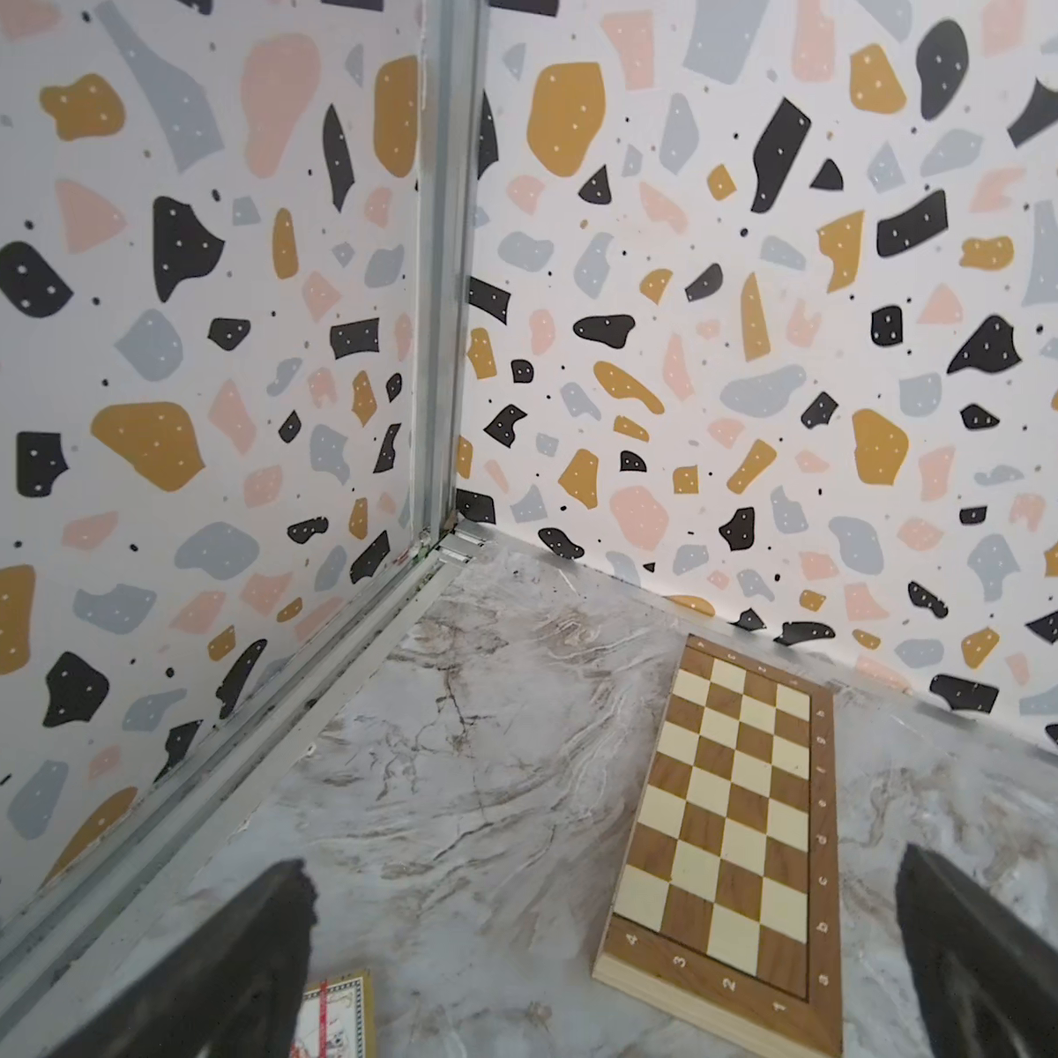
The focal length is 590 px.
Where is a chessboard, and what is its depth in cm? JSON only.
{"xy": [720, 945], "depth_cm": 29.5}
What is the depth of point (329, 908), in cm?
29.8
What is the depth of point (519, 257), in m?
0.448
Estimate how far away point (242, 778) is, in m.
0.343
